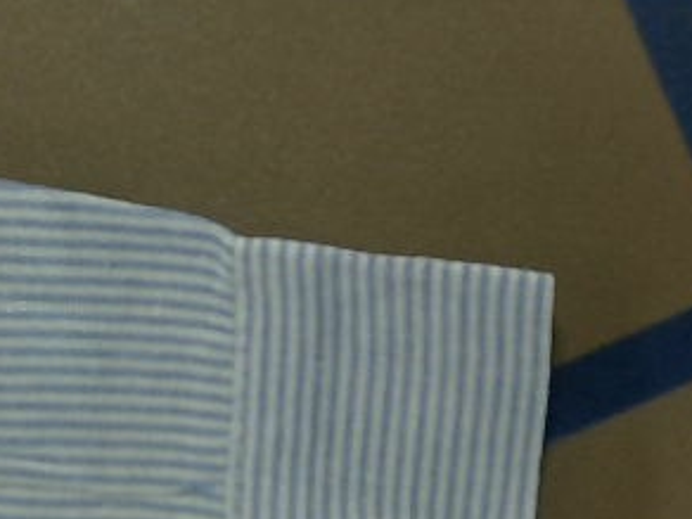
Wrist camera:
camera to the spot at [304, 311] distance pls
0.156 m.
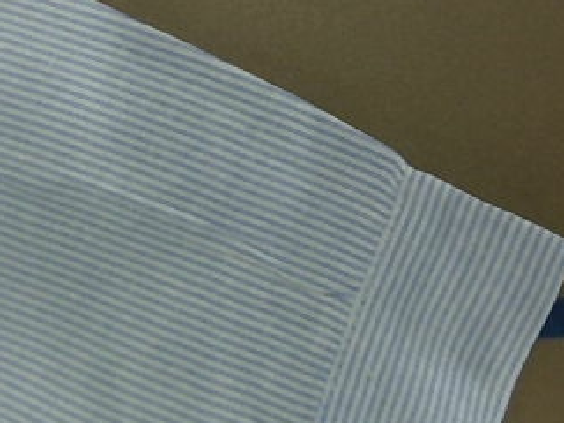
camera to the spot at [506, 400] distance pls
0.207 m.
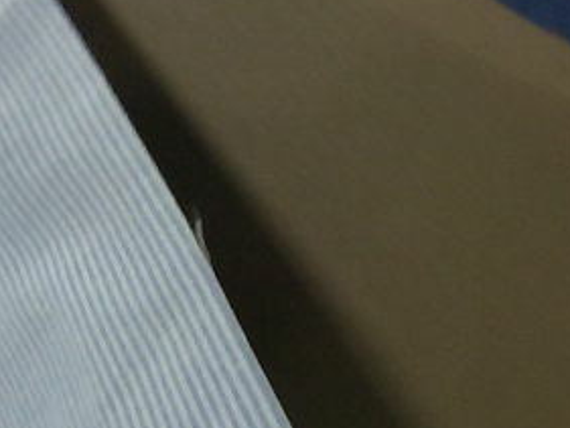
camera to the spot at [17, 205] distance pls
0.231 m.
